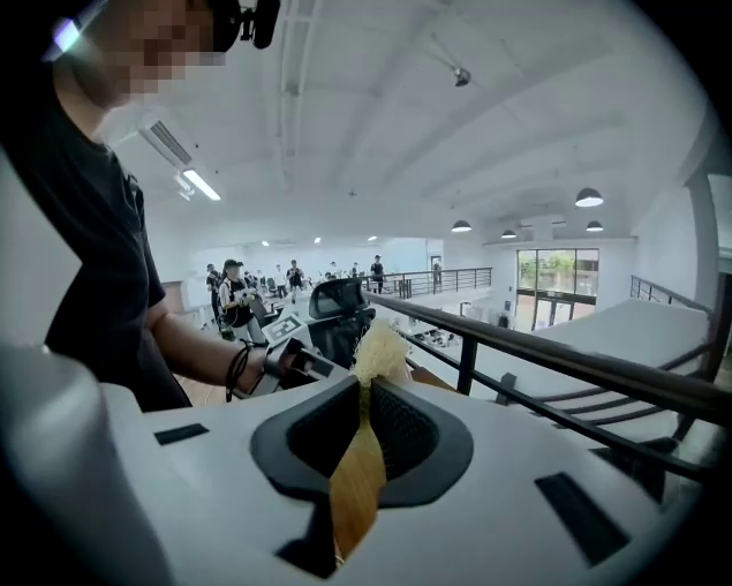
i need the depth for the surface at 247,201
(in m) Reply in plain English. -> The surface at 247,201 sits about 3.50 m away.
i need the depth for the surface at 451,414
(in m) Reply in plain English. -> The surface at 451,414 sits about 0.06 m away.
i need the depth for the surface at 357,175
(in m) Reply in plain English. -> The surface at 357,175 sits about 3.75 m away.
